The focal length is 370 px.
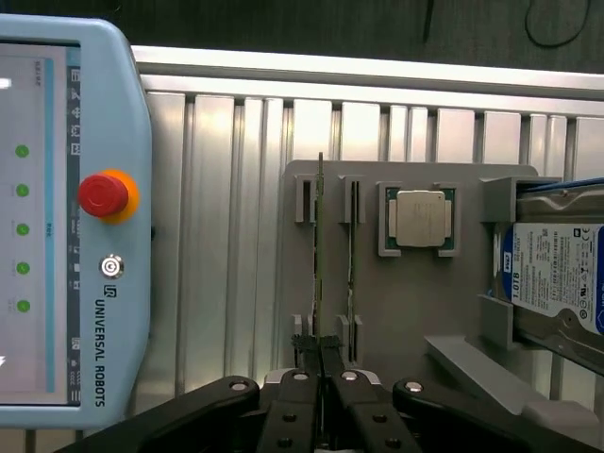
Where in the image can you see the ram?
[321,237]

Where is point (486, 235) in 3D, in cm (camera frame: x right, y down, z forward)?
(15.2, 0.4, 30.3)

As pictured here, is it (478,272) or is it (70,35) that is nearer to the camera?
(70,35)

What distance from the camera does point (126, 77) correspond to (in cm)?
25.9

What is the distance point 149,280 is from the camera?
0.273 metres

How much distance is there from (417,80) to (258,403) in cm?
29.0

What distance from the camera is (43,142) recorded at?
26.1cm

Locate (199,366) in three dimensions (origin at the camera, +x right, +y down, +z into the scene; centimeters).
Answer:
(-8.4, 11.2, 30.5)

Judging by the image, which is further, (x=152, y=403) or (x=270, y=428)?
(x=152, y=403)

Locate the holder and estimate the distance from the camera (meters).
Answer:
[414,321], 0.302 meters

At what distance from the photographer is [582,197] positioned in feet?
0.681

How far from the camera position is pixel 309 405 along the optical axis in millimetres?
91

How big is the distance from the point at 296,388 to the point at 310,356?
32mm

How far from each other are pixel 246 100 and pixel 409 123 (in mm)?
135

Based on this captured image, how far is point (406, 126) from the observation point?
0.307 meters

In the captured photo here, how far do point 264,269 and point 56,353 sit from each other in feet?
0.543

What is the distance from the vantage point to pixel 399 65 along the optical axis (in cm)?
30.6

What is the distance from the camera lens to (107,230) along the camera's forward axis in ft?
0.858

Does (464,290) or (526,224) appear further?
(464,290)
